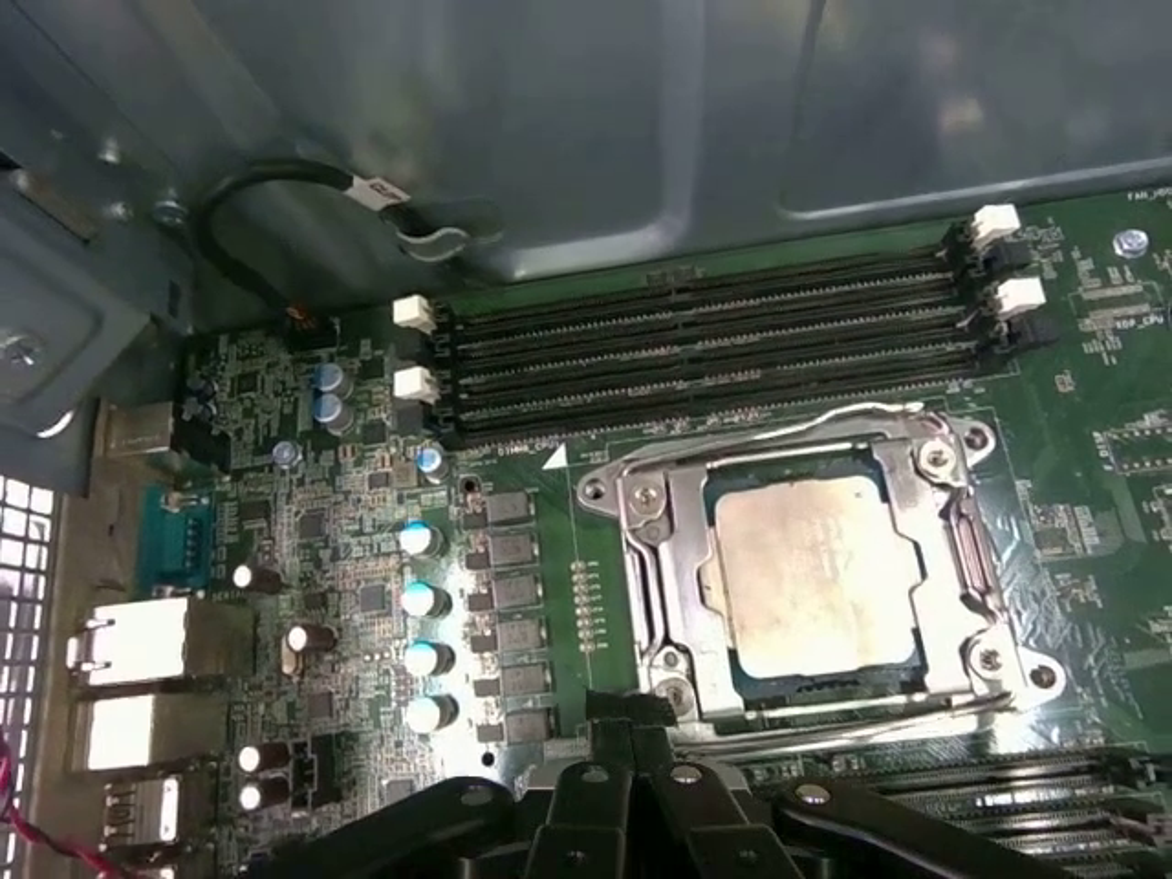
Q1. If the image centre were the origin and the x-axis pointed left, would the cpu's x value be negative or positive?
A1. Negative.

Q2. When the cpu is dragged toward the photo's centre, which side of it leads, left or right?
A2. Left.

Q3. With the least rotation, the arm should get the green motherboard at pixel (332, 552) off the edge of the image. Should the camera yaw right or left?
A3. Right.

